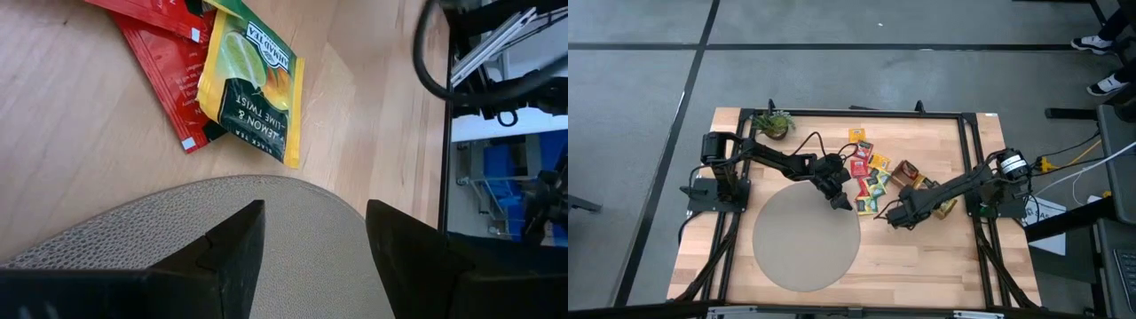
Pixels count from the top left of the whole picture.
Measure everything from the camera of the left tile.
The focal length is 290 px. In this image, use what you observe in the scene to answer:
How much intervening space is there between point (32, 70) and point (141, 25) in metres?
0.040

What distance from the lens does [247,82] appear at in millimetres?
135

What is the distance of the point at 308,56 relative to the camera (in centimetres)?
19.3

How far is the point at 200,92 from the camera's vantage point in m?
0.118

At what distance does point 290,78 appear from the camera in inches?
6.45

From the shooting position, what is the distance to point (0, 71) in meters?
0.084

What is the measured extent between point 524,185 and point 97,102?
3902 mm

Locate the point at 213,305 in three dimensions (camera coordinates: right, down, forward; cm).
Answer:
(-1.4, 2.6, 5.3)

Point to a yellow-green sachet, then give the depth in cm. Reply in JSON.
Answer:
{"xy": [253, 84], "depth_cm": 13.8}

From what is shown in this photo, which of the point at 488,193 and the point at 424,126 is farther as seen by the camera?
the point at 488,193

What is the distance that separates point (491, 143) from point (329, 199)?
3.745 metres

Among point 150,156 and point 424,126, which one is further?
point 424,126

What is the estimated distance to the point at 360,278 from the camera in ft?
0.724

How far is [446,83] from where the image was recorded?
44.7cm

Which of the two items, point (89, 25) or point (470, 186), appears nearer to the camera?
point (89, 25)

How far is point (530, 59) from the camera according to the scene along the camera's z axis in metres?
2.444

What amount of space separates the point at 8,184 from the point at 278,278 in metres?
0.121

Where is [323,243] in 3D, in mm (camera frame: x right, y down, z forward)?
(25, 54, 191)
